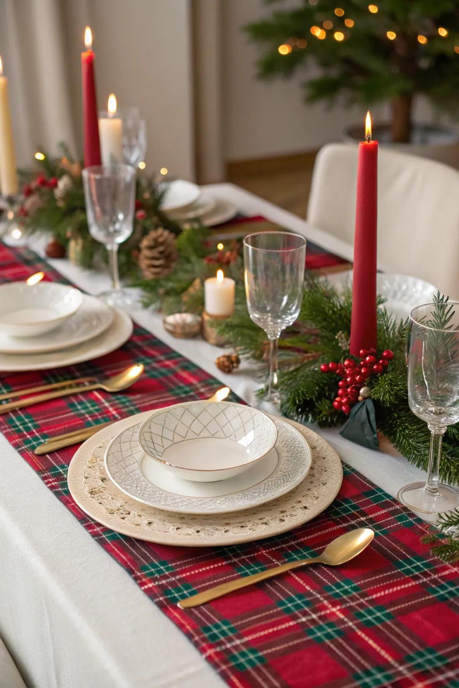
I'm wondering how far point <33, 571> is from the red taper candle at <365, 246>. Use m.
0.53 meters
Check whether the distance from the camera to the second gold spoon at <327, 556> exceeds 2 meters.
no
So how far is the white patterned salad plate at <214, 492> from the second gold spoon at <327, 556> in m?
0.14 meters
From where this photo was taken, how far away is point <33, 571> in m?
1.23 meters
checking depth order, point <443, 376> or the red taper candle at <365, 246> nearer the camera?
point <443, 376>
